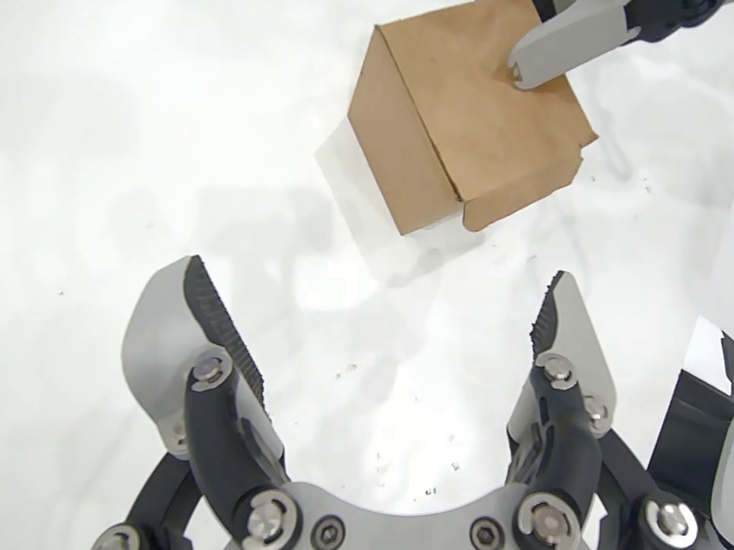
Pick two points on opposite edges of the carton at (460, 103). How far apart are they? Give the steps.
Physical span ≈ 9.7 cm
Edges: (419, 15), (511, 214)
Span in the image = √((511 - 419)² + (214 - 15)²) = 219 px
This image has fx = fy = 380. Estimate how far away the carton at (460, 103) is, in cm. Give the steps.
Distance = focal length × physical span / span in the image = 380 × 9.7 / 219 = 16.8 cm
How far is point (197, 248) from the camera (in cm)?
19.6
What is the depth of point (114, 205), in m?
0.185
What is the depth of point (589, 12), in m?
0.145
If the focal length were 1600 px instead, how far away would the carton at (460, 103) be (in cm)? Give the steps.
Distance = focal length × physical span / span in the image = 1600 × 9.7 / 219 = 70.9 cm
